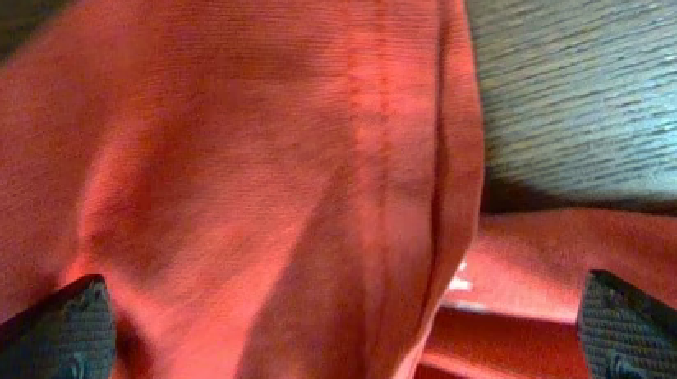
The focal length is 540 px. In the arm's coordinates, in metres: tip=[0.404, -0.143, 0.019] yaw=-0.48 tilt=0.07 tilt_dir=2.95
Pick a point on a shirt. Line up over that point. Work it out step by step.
Shirt: at (299, 145)
Going straight down, the gripper lands at: (349, 251)
Gap right in the image ≈ -0.010 m
Gap up in the image ≈ 0.022 m
Image right, in the arm's axes = (cos(yaw), sin(yaw)) = (cos(-0.48), sin(-0.48)) = (0.887, -0.462)
Image up, in the arm's axes = (-sin(yaw), cos(yaw)) = (0.462, 0.887)
Move = gap right × image right + gap up × image up = -0.010 × (0.887, -0.462) + 0.022 × (0.462, 0.887) = (0.001, 0.024) m
New position = tip + move = (0.404, -0.143) + (0.001, 0.024) = (0.405, -0.119) m
Length of the move = √(0.001² + 0.024²) = 0.024 m
Already lined up (within 0.02 m)? 0.024 ≥ 0.02, so no
